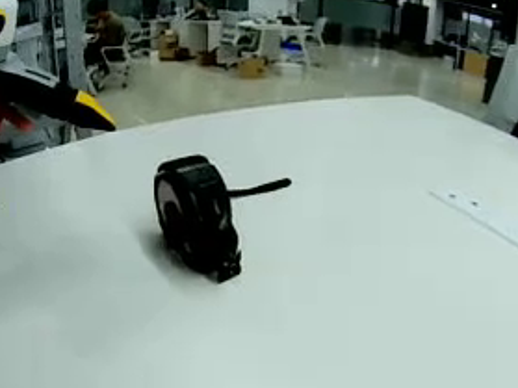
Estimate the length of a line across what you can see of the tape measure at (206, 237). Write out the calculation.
Physical span ≈ 8.2 cm
Edge pixels: (198, 271), (223, 178)
Span in pixels = √((223 - 198)² + (271 - 178)²) = 96 px
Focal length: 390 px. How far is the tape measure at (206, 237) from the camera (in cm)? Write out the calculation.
Distance from the camera = focal length × physical span / span in pixels = 390 × 8.2 / 96 = 33.3 cm
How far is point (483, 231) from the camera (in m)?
0.405
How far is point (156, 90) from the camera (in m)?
3.771
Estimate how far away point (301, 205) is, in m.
0.441
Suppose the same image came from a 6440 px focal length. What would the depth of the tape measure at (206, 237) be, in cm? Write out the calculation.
Distance from the camera = focal length × physical span / span in pixels = 6440 × 8.2 / 96 = 550.1 cm
